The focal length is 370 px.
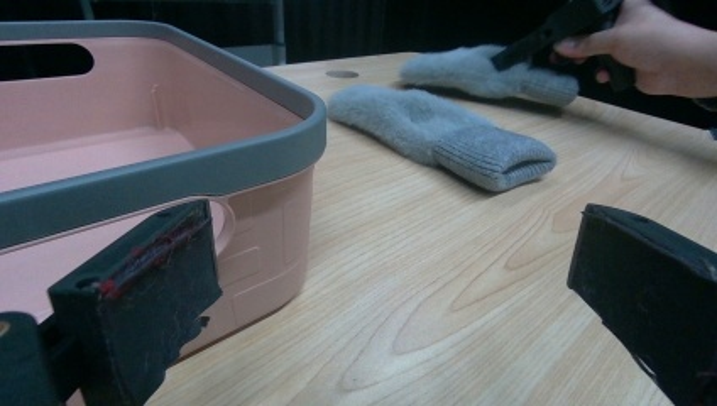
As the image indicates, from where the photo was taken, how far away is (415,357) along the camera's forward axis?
15.5 centimetres

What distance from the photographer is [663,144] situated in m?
0.393

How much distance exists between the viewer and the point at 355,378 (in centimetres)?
14.6

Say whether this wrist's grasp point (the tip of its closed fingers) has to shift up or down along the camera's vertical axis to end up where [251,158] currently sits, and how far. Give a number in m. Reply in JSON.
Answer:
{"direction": "up", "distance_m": 0.021}

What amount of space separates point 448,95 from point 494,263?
33.3 centimetres

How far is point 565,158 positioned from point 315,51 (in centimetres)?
154.5

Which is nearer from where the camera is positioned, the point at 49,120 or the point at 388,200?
the point at 388,200

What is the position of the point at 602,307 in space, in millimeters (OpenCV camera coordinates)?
(54, 23, 81)

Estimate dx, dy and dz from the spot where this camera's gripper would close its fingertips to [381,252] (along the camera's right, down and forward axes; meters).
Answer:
(0.003, 0.021, 0.098)

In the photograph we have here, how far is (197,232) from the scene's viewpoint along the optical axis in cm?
7.9

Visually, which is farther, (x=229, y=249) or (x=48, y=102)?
(x=48, y=102)

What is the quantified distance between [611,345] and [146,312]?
0.189 metres

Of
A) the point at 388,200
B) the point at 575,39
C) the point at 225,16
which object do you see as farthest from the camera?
the point at 225,16

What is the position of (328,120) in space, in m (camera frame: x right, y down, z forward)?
(-0.031, -0.087, 0.386)

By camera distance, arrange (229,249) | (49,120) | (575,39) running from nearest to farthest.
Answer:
(229,249)
(49,120)
(575,39)

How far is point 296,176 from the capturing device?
13.5cm

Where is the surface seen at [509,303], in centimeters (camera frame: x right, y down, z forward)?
(7.6, 5.0, 18.4)

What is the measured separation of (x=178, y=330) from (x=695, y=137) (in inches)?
21.83

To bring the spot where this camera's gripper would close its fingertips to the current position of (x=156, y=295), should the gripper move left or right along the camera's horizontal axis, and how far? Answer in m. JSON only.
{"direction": "left", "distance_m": 0.046}

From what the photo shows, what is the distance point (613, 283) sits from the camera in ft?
0.255

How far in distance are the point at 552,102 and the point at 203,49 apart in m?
0.400

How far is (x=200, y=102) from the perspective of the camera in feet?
0.868

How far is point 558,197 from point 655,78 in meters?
0.195

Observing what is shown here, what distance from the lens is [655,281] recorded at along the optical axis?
0.221ft

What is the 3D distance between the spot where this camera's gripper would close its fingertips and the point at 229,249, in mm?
58

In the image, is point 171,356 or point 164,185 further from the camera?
point 164,185

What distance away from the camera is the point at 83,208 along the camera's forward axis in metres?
0.090
